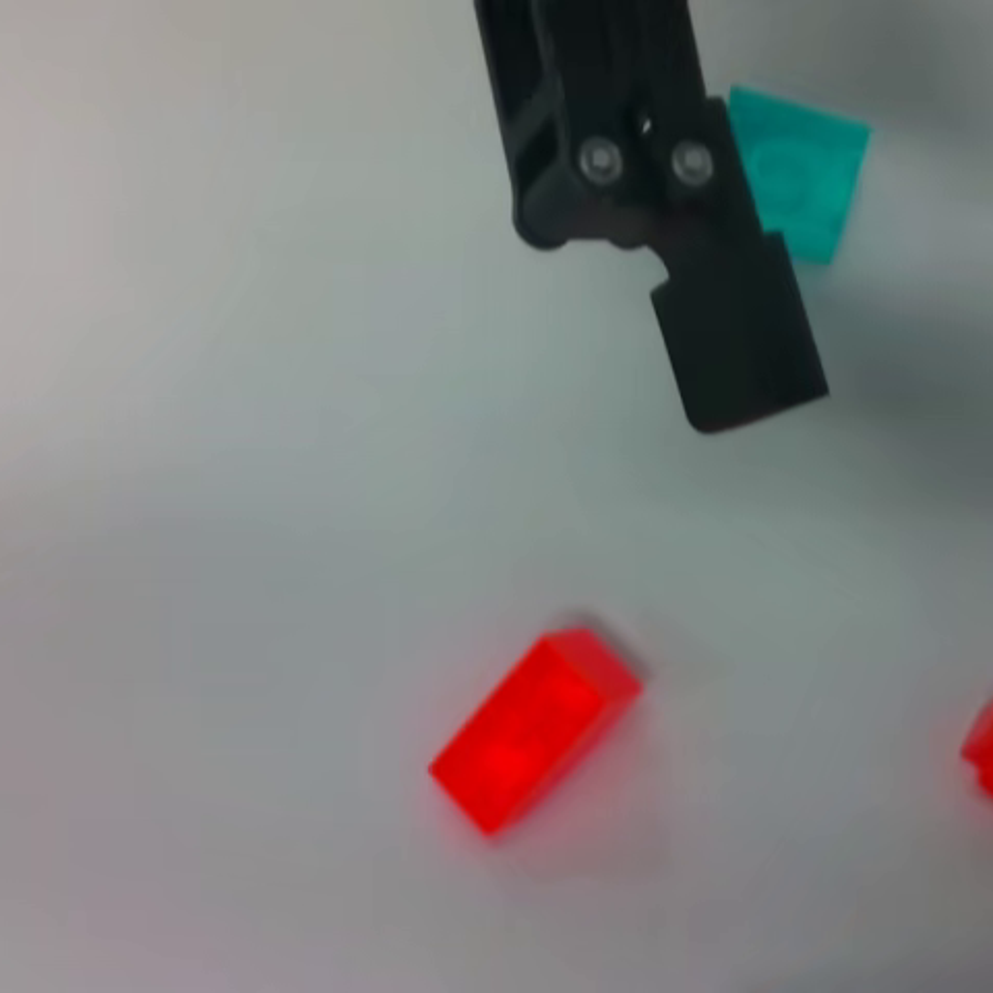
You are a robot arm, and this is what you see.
Pick the farther one: the larger red block located at (538, 729) or the teal block located at (803, 170).
A: the teal block B: the larger red block
A
Give an estimate of the overall length of the larger red block located at (538, 729).
A: 4.0 centimetres B: 2.1 centimetres C: 1.1 centimetres
A
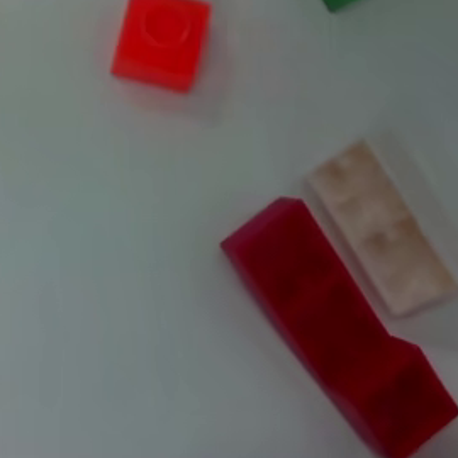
Give an estimate of the overall length of the dark red block.
A: 5.1 centimetres B: 2.5 centimetres
A
